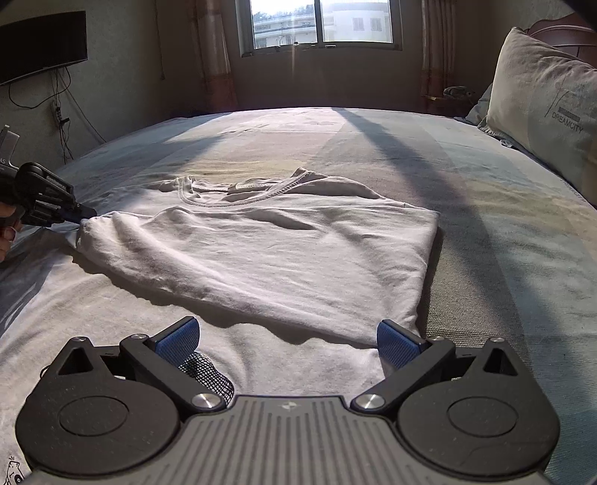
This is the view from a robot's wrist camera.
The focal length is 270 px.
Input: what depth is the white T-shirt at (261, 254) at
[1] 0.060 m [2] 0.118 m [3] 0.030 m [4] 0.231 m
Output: [4] 0.231 m
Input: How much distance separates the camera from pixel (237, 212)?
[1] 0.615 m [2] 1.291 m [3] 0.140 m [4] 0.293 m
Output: [4] 0.293 m
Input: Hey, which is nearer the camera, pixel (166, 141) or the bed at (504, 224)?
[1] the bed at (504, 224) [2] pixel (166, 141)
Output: [1] the bed at (504, 224)
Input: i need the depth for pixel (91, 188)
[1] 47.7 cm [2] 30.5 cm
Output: [1] 47.7 cm
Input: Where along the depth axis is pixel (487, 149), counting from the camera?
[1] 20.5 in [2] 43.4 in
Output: [1] 20.5 in
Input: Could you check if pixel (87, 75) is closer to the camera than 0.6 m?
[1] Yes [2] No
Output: [2] No
